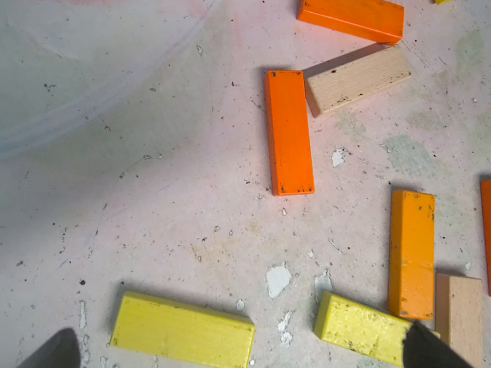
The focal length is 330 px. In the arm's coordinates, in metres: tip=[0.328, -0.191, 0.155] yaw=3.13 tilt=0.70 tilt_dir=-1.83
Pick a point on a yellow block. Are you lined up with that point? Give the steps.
Yellow block: pixel (183, 332)
Spot straight below the gripper: (202, 260)
Gap right in the picture ≈ -0.013 m
Gap up in the picture ≈ -0.039 m
Picture right, in the arm's axes = (cos(yaw), sin(yaw)) = (cos(3.13), sin(3.13)) = (-1.000, 0.012)
Picture up, in the arm's axes = (-sin(yaw), cos(yaw)) = (-0.012, -1.000)
Move = gap right · picture right + gap up · picture up = -0.013 · (-1.000, 0.012) + (-0.039) · (-0.012, -1.000) = (0.013, 0.039) m
New position = tip + move = (0.328, -0.191) + (0.013, 0.039) = (0.341, -0.152) m
Length of the move = √(0.013² + 0.039²) = 0.041 m
Lined up (within 0.02 m)? 0.041 ≥ 0.02, so no
